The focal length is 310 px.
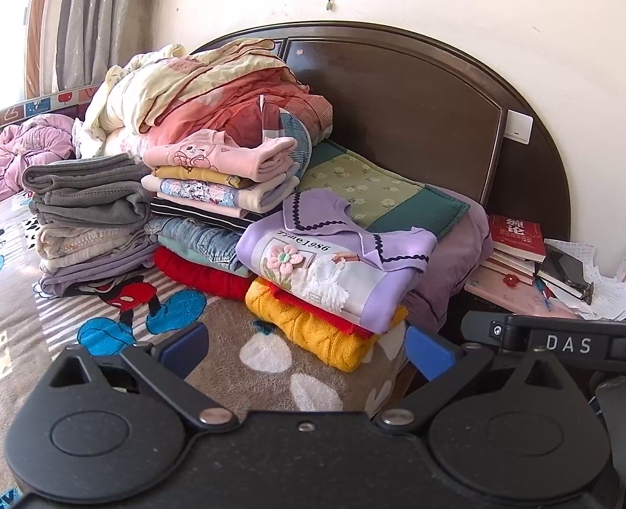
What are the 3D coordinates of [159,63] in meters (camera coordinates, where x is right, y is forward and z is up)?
(-0.390, 0.604, 0.490)

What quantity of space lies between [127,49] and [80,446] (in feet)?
6.83

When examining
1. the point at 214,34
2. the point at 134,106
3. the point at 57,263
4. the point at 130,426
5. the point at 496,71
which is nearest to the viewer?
the point at 130,426

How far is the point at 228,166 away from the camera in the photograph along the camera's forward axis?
381mm

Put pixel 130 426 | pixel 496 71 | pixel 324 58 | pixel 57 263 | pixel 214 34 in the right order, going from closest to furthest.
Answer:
pixel 130 426 → pixel 57 263 → pixel 496 71 → pixel 324 58 → pixel 214 34

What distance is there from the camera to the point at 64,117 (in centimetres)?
105.2

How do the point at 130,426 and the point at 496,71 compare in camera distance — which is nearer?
the point at 130,426

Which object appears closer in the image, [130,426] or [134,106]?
[130,426]

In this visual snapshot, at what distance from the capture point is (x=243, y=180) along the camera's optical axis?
40.3 cm

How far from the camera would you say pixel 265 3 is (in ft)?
3.09

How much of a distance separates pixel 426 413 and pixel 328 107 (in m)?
0.80

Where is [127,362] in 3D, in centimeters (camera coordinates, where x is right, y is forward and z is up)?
(-5.4, 7.4, -3.2)

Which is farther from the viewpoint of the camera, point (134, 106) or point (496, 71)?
point (496, 71)

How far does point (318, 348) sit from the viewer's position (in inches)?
15.01

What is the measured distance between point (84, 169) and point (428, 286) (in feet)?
2.13

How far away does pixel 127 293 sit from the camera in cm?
46.8

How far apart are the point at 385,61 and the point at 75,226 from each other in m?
0.88

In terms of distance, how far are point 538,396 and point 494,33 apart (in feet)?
3.16

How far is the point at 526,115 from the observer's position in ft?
2.05

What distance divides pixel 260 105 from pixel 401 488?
0.72m

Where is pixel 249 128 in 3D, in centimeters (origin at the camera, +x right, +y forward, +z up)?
(-13.9, 63.2, 27.7)

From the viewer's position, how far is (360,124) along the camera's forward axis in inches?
33.13

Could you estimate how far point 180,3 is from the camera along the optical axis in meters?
1.16
